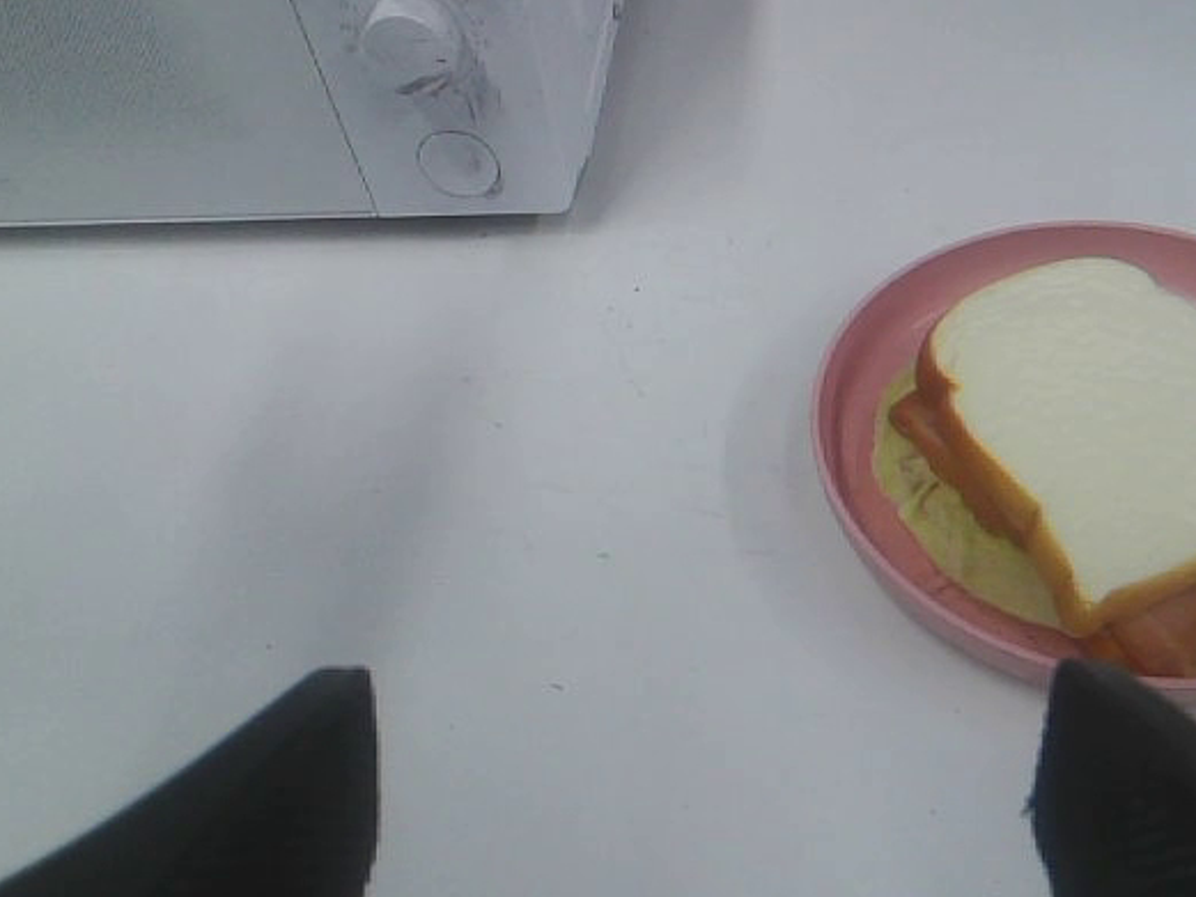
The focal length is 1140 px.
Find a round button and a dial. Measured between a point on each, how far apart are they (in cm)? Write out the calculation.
Round button: at (457, 164), depth ≈ 51.0 cm
Dial: at (409, 37), depth ≈ 44.4 cm
Gap across the image ≈ 3.2 cm
Depth gap = 51.0 − 44.4 = 6.6 cm
Distance = √(gap across the image² + depth gap²) = √(3.2² + 6.6²) = 7.3 cm
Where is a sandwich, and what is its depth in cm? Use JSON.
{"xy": [1130, 437], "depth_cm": 37.4}
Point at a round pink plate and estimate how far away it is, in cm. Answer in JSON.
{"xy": [868, 379], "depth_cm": 44.7}
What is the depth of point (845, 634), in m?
0.396
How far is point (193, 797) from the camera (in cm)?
8.8
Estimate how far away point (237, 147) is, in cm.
51.2
